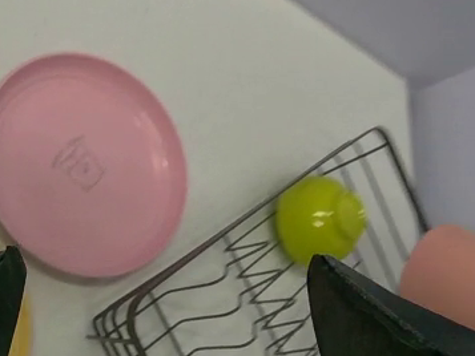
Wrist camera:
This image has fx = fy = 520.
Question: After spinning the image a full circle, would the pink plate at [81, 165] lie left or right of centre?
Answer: left

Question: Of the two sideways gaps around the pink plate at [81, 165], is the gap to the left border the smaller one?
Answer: yes

